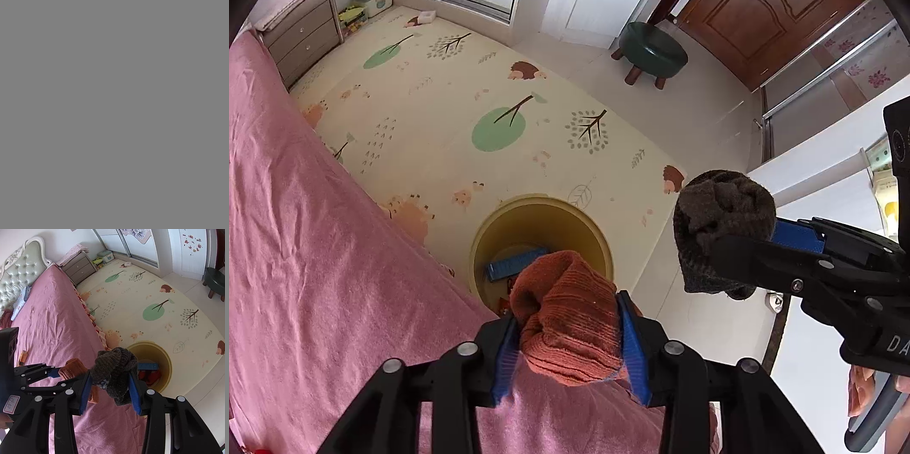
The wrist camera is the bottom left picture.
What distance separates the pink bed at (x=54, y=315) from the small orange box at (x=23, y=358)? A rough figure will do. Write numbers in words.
three hundred twenty-two millimetres
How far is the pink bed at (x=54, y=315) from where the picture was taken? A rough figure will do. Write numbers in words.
four hundred seventy-eight millimetres
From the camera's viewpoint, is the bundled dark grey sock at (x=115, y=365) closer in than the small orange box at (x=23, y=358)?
yes
